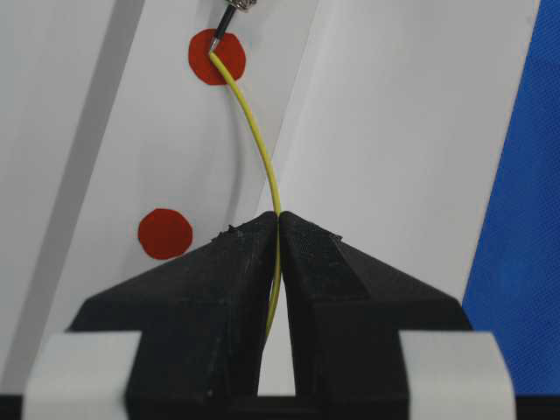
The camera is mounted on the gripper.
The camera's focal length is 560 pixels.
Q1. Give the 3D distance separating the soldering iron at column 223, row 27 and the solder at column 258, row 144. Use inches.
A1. 1.4

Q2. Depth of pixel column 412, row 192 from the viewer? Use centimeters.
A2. 20.7

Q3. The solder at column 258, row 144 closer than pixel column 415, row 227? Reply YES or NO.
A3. YES

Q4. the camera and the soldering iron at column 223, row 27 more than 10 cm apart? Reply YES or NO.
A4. YES

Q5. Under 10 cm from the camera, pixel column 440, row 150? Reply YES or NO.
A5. NO

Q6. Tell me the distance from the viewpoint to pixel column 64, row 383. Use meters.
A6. 0.064

